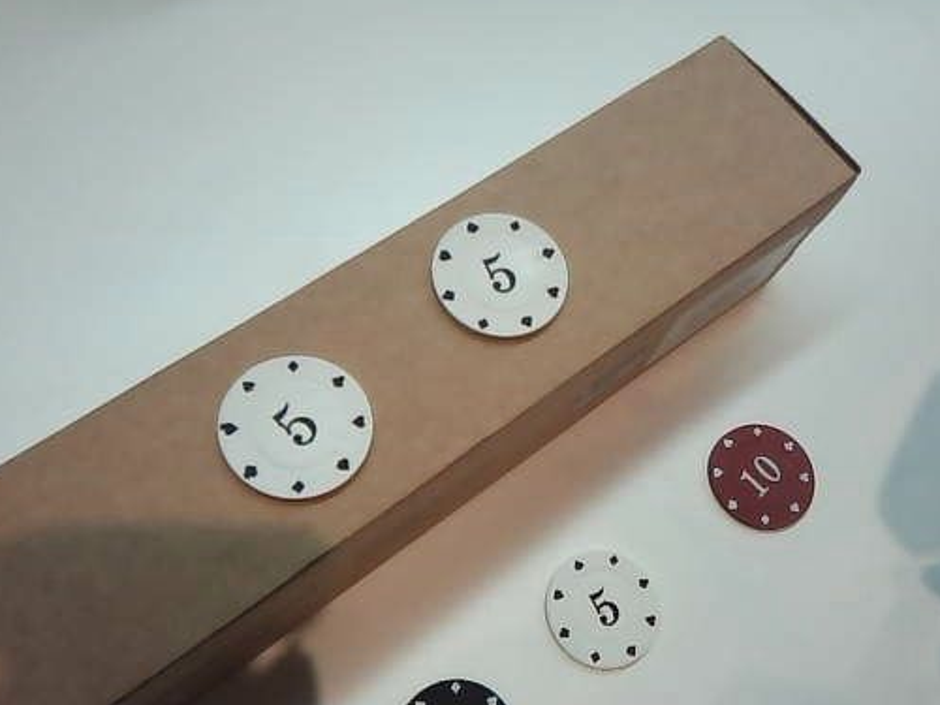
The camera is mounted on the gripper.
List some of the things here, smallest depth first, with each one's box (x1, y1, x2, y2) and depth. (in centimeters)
1. white poker chip: [218, 355, 374, 500]; 21.6 cm
2. white poker chip: [432, 212, 568, 338]; 23.7 cm
3. white poker chip: [545, 551, 660, 669]; 28.1 cm
4. red poker chip: [707, 423, 816, 530]; 30.5 cm

